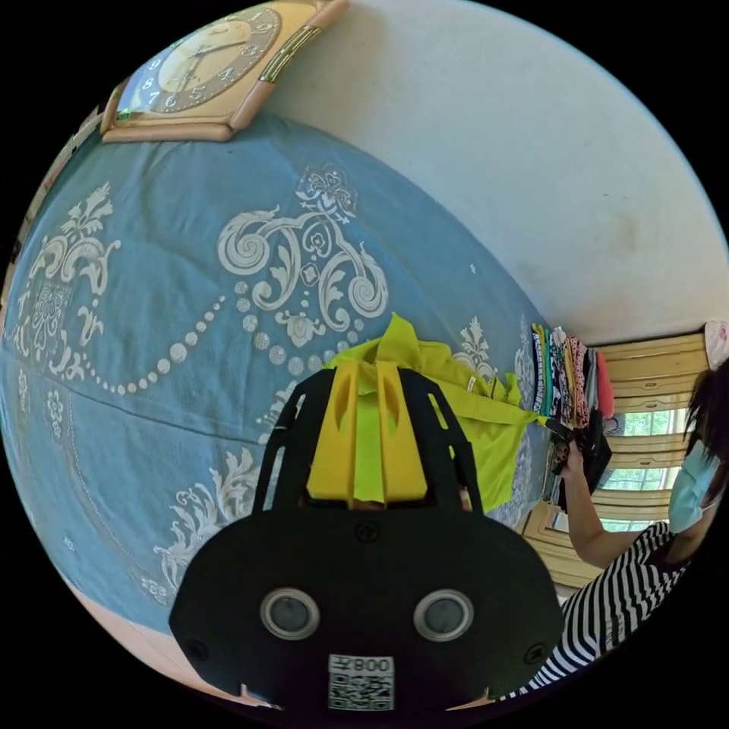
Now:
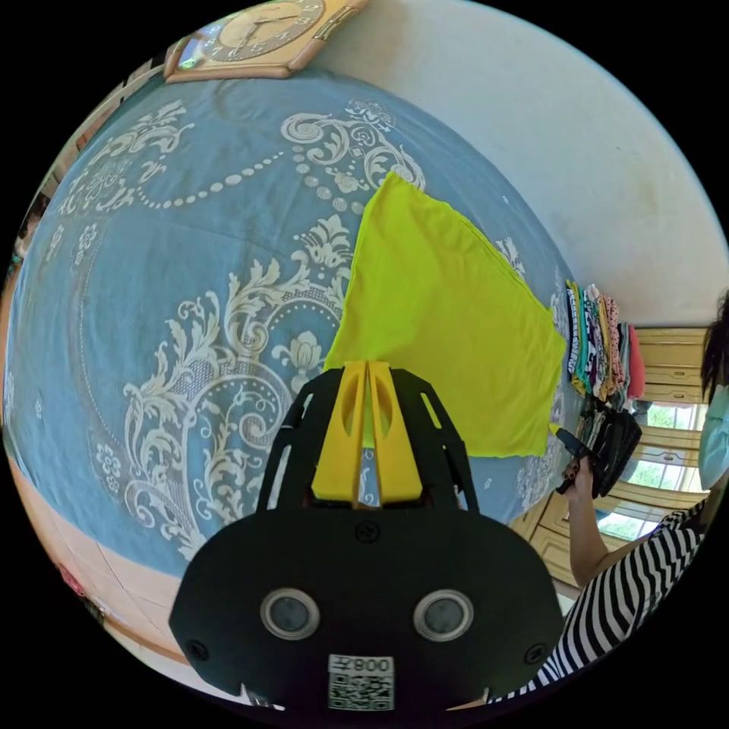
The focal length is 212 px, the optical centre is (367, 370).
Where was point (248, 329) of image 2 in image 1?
[241, 509]
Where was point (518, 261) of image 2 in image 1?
[482, 340]
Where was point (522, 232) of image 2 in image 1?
[487, 301]
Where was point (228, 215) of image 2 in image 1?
[187, 405]
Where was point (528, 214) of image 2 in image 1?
[495, 271]
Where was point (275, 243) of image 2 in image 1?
[241, 432]
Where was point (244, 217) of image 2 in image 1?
[203, 407]
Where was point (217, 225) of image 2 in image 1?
[181, 418]
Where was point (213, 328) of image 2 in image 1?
[213, 512]
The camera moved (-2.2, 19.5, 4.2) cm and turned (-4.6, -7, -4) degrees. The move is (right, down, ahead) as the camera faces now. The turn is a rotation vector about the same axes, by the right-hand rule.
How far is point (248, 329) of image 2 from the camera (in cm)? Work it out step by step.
Same point in image 1: (241, 509)
Lens distortion: too large to triangulate
Depth ≈ 20.3 cm
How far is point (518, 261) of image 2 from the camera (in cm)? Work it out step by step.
Same point in image 1: (482, 340)
Lens distortion: too large to triangulate
Depth ≈ 44.1 cm
